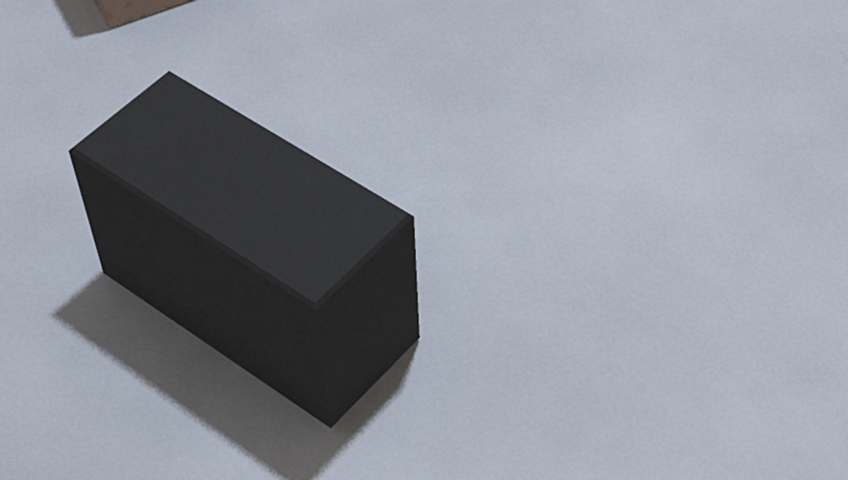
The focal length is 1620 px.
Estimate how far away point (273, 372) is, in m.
0.321
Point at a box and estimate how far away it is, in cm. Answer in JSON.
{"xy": [251, 244], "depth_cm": 30.0}
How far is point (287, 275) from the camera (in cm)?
29.5
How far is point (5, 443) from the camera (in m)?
0.321
